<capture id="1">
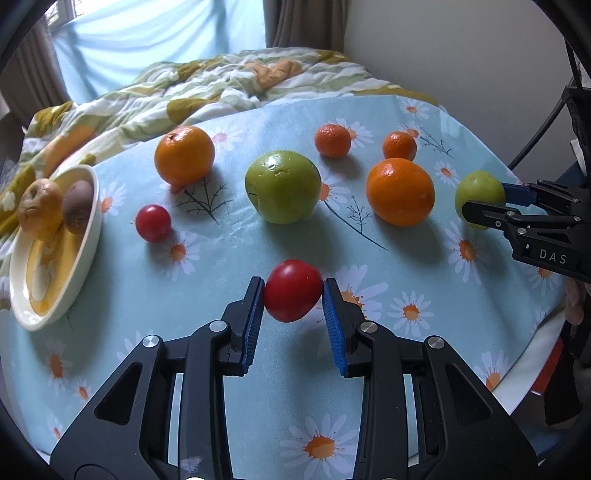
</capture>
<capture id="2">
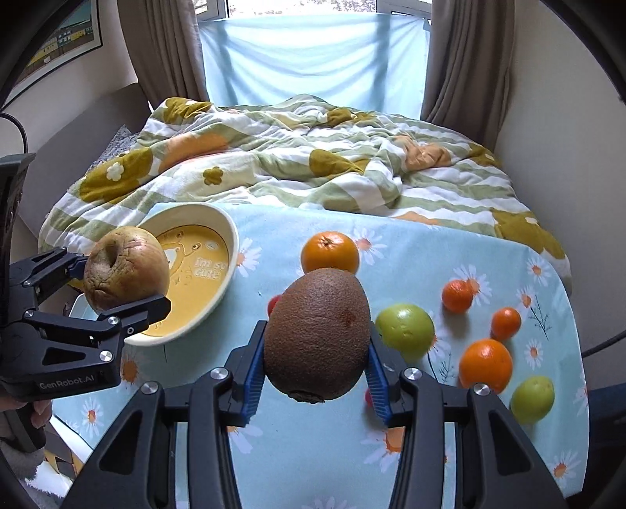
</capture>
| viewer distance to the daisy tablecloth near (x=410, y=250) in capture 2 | 280 mm |
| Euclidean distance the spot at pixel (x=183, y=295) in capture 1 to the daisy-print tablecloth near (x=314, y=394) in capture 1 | 114 mm |
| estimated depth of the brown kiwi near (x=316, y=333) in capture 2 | 92 mm |
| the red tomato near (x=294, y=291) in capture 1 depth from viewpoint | 111 mm |
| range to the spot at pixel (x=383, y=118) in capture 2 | 892 mm |
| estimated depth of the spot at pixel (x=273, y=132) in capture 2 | 782 mm |
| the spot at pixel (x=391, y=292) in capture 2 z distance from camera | 248 mm |
